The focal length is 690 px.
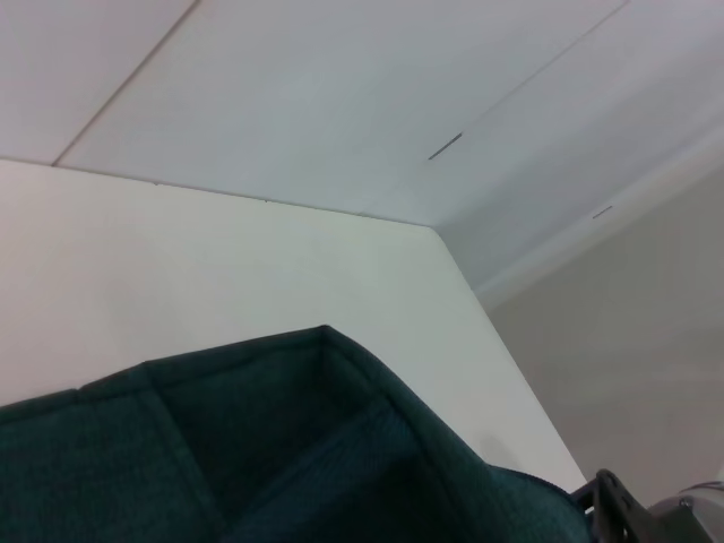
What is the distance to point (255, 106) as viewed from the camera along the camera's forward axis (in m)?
0.479

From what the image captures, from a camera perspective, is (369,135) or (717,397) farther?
(717,397)

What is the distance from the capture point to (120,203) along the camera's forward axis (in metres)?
0.463

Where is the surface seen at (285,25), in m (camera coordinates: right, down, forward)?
(-0.041, -0.150, 0.416)

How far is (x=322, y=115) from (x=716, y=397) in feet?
3.948

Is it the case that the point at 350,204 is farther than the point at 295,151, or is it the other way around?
the point at 350,204

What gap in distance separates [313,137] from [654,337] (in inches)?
44.03

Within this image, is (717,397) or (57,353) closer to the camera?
(57,353)

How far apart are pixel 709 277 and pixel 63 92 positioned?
1325 mm

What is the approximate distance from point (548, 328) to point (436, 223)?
718mm

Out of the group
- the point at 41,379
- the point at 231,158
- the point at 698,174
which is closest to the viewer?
the point at 41,379

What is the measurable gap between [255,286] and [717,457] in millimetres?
1242

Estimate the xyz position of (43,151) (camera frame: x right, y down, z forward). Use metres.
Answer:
(-0.187, -0.074, 0.418)

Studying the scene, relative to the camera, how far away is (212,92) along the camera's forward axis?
44.3 centimetres

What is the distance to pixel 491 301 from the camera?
59.49 inches

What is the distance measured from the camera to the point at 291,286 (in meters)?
0.569

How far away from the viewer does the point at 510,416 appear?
2.520ft

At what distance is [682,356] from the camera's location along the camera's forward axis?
141.6 centimetres

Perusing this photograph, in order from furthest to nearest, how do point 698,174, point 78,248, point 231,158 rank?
point 698,174 > point 231,158 > point 78,248

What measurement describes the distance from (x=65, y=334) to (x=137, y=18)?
6.66 inches

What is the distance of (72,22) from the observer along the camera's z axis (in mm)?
342

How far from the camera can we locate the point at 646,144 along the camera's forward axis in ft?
3.336

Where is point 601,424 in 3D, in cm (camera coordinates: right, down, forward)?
(52.4, 32.0, 147.9)
